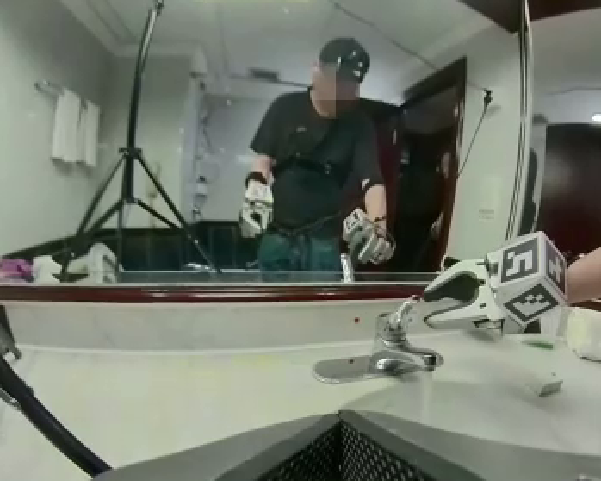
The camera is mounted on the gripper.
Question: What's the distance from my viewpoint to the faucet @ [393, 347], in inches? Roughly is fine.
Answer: Roughly 15 in.

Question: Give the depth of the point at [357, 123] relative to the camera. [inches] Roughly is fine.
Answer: The camera is 44 in from the point at [357, 123].

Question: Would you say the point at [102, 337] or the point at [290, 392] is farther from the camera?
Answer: The point at [102, 337] is farther.

